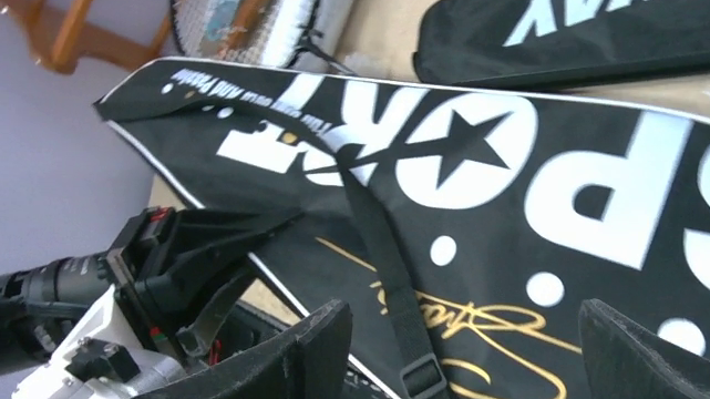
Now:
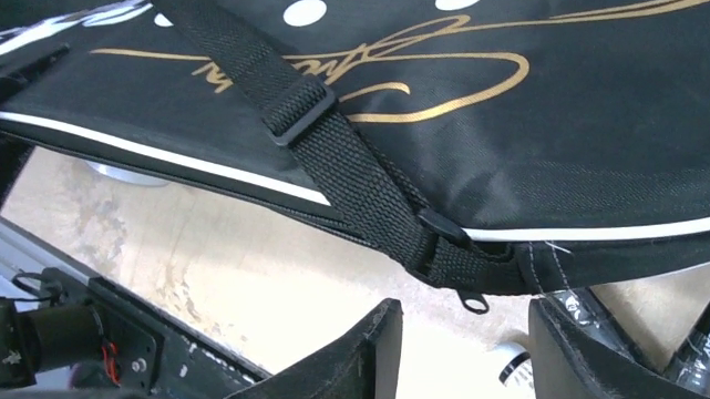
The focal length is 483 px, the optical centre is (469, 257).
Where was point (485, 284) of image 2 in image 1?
moved
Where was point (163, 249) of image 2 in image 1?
hidden
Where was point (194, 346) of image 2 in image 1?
hidden
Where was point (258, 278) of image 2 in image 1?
hidden
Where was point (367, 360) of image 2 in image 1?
on the gripper
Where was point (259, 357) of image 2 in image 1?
hidden
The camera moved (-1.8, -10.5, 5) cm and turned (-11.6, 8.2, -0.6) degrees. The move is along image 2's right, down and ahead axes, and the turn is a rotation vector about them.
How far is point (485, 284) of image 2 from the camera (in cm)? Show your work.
Match in image 1: it moved, so can't triangulate
Depth ≈ 13.3 cm
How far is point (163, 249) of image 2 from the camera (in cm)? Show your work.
Match in image 1: hidden, so can't triangulate
Depth ≈ 46.7 cm
